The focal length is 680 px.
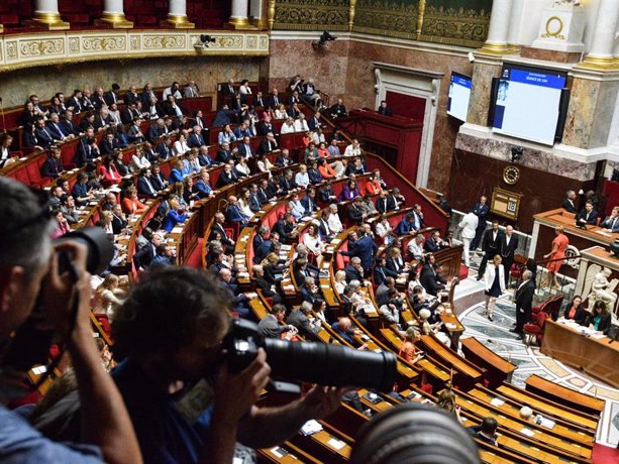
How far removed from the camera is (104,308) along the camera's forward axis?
22.9 ft

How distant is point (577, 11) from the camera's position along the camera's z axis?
15.0 meters

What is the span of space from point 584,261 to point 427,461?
1241 cm

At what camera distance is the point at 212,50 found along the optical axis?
57.2 feet

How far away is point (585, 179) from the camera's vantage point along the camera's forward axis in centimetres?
1521

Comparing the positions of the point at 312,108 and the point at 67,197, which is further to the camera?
the point at 312,108

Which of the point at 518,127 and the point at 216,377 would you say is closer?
the point at 216,377

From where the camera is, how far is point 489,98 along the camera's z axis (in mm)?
16686

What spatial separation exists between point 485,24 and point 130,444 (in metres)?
17.5

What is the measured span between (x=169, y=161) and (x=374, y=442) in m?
11.9

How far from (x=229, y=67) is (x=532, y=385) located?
505 inches

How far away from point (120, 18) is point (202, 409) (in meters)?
15.2

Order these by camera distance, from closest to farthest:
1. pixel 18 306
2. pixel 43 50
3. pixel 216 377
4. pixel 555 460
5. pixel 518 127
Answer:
pixel 18 306
pixel 216 377
pixel 555 460
pixel 43 50
pixel 518 127

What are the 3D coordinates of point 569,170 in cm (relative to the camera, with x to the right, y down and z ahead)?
(590, -139, 1532)

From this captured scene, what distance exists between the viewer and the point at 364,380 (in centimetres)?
149

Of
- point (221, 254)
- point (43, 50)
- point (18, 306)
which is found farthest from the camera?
point (43, 50)

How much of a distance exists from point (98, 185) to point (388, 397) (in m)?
5.97

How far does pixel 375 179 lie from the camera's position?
50.7ft

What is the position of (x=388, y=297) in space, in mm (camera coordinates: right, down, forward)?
(1156, 955, 9941)

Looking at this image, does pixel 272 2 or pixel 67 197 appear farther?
pixel 272 2

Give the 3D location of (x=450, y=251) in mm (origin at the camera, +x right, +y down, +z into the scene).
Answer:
(2777, 387, 13286)

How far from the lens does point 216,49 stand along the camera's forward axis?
690 inches

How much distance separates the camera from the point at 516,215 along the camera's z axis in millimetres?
16564
